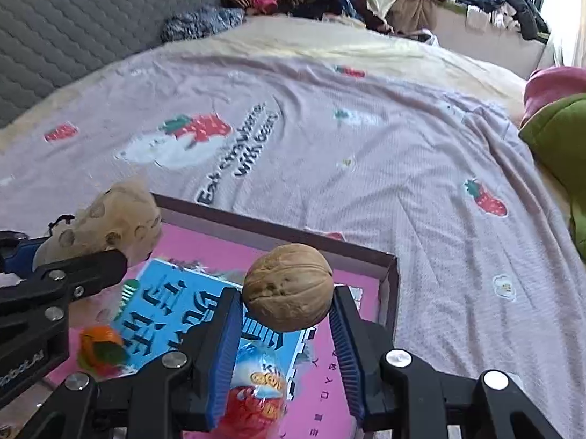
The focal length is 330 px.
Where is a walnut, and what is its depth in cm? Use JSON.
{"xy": [287, 286], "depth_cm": 10.8}
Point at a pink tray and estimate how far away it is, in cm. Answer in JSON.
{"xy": [391, 282], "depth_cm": 28.8}
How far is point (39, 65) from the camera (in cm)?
61.8
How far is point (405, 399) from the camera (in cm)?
6.4
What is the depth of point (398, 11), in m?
1.959
